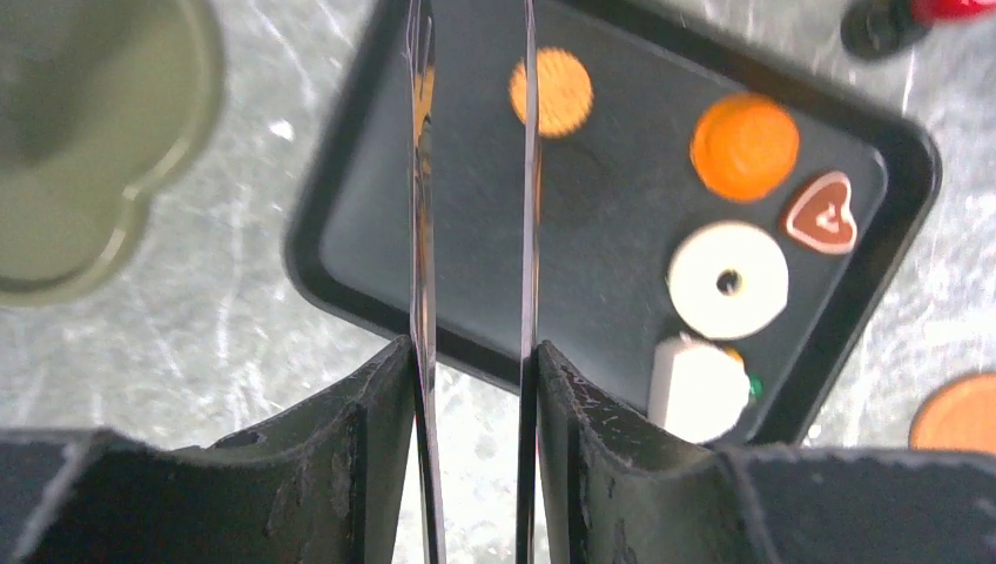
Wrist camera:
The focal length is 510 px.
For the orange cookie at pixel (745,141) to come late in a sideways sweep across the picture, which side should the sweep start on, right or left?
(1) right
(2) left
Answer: 2
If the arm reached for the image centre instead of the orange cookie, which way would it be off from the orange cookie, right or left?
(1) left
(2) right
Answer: 1
